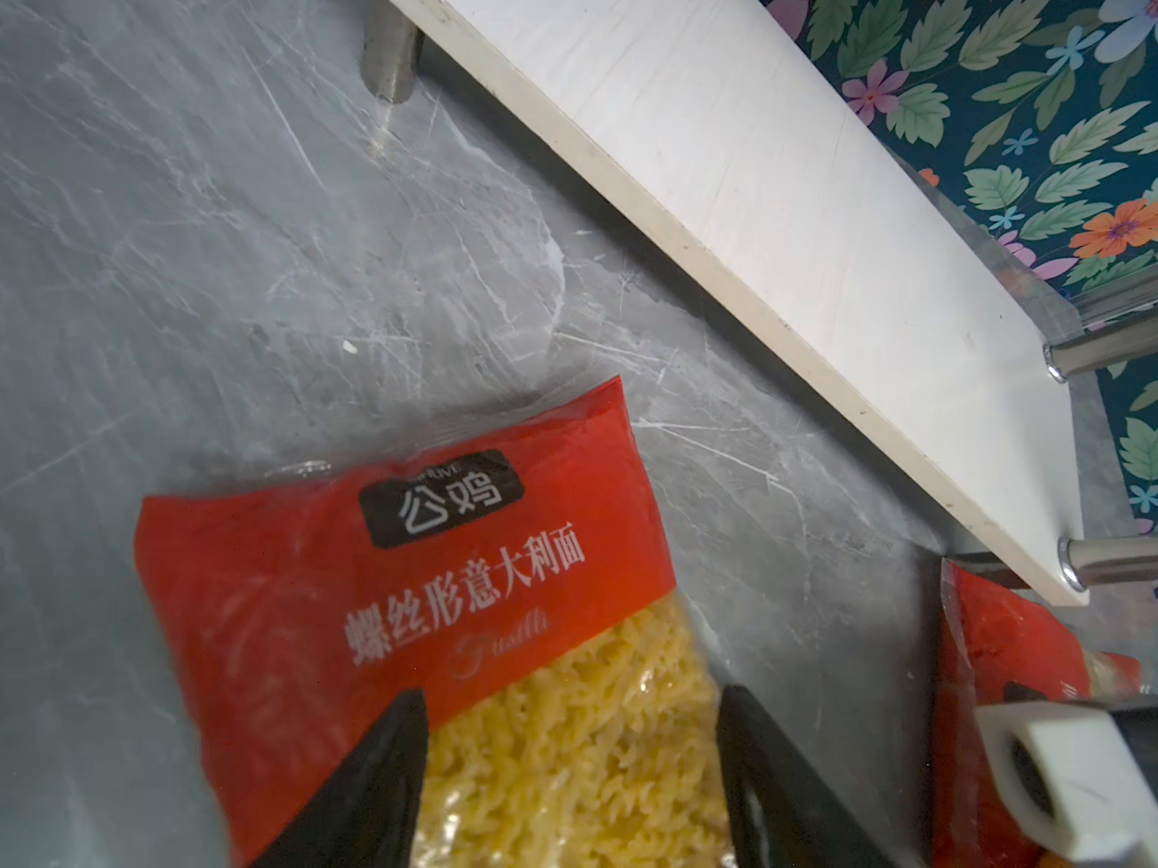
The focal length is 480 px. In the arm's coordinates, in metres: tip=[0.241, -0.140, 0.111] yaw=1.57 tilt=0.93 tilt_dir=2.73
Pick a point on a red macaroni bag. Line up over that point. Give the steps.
Red macaroni bag: pixel (437, 601)
Where the gripper would land: (484, 692)
Gap right in the picture ≈ -0.016 m
Gap up in the picture ≈ 0.023 m
Picture right, in the arm's axes = (cos(yaw), sin(yaw)) = (cos(1.57), sin(1.57)) = (0.001, 1.000)
Picture up, in the arm's axes = (-sin(yaw), cos(yaw)) = (-1.000, 0.001)
Move = gap right · picture right + gap up · picture up = -0.016 · (0.001, 1.000) + 0.023 · (-1.000, 0.001) = (-0.023, -0.016) m
Target = tip + move = (0.241, -0.140) + (-0.023, -0.016) = (0.218, -0.156) m
Length of the move = √((-0.023)² + (-0.016)²) = 0.028 m
Lined up to begin with (within 0.02 m)? 0.028 ≥ 0.02, so no
